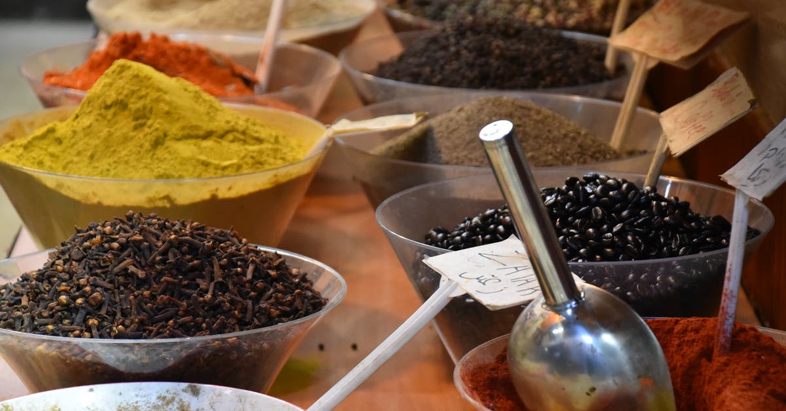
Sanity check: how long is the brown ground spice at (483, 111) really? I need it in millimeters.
Approximately 228 mm.
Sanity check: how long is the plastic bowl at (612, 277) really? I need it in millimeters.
Approximately 260 mm.
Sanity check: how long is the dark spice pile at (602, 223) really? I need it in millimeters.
Approximately 237 mm.
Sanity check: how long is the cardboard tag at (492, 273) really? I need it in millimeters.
Approximately 107 mm.
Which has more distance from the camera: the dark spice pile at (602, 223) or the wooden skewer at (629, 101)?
It would be the wooden skewer.
